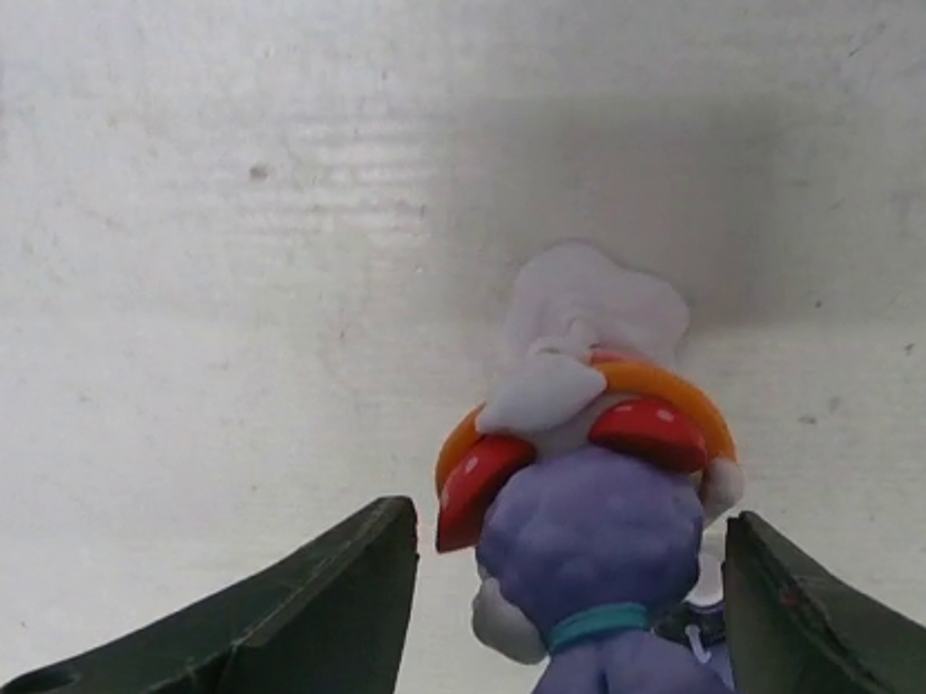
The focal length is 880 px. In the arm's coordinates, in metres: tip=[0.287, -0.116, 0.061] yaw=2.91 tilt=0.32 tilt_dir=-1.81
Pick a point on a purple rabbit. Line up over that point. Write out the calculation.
Purple rabbit: at (587, 550)
Where the gripper would land: (566, 525)
Error right in the image: about 0.005 m
Error up in the image: about 0.014 m (as if seen from straight overhead; perspective puts the point's pixel below the landing spot)
Image right, in the arm's axes = (cos(yaw), sin(yaw)) = (cos(2.91), sin(2.91)) = (-0.973, 0.230)
Image up, in the arm's axes = (-sin(yaw), cos(yaw)) = (-0.230, -0.973)
Move = error right * image right + error up * image up = 0.005 * (-0.973, 0.230) + 0.014 * (-0.230, -0.973) = (-0.008, -0.012) m
Target = tip + move = (0.287, -0.116) + (-0.008, -0.012) = (0.279, -0.128) m
Distance to move = sqrt((-0.008)^2 + (-0.012)^2) = 0.014 m
Lined up to begin with (within 0.02 m)? 0.014 < 0.02, so yes
